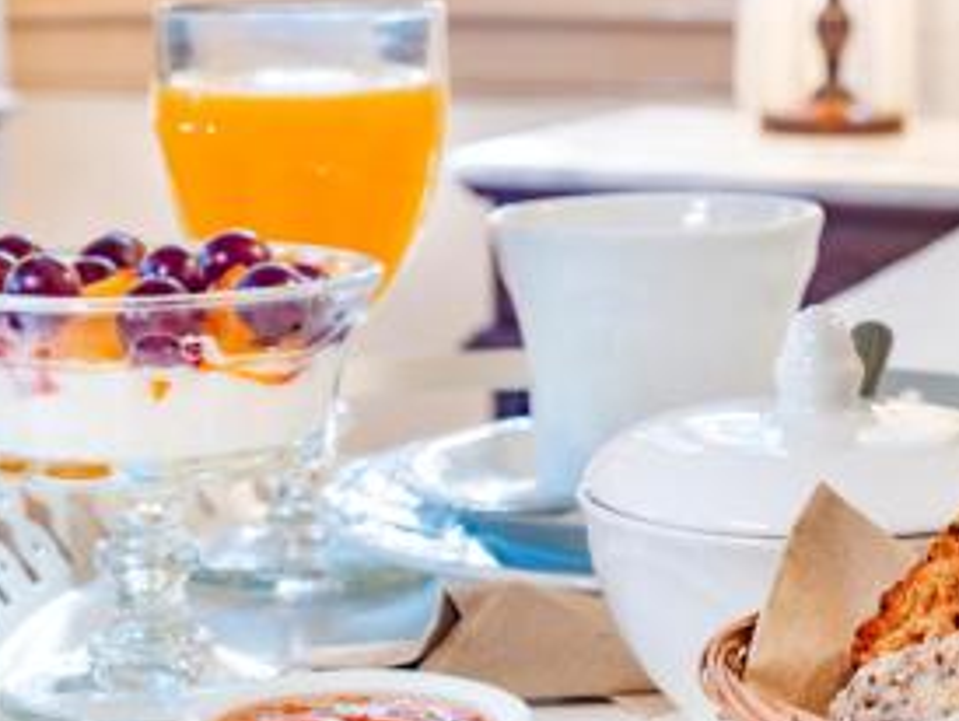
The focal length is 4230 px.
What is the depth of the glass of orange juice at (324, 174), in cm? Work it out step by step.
Opposite edges: (302, 3), (302, 590)
Actual size ≈ 18.2 cm
Apparent size = 590 - 3 = 587 px
Distance = focal length · actual size / apparent size = 4230 · 18.2 / 587 = 131.2 cm
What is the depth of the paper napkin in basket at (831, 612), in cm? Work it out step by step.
Opposite edges: (868, 517), (768, 690)
Actual size ≈ 4.1 cm
Apparent size = √((868 - 768)² + (690 - 517)²) = 200 px
Distance = focal length · actual size / apparent size = 4230 · 4.1 / 200 = 86.7 cm
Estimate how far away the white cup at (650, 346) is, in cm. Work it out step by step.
Opposite edges: (489, 230), (822, 230)
Actual size ≈ 8.7 cm
Apparent size = 822 - 489 = 333 px
Distance = focal length · actual size / apparent size = 4230 · 8.7 / 333 = 110.5 cm
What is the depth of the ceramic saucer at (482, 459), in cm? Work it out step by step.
Opposite edges: (410, 478), (575, 478)
Actual size ≈ 4.5 cm
Apparent size = 575 - 410 = 165 px
Distance = focal length · actual size / apparent size = 4230 · 4.5 / 165 = 115.4 cm
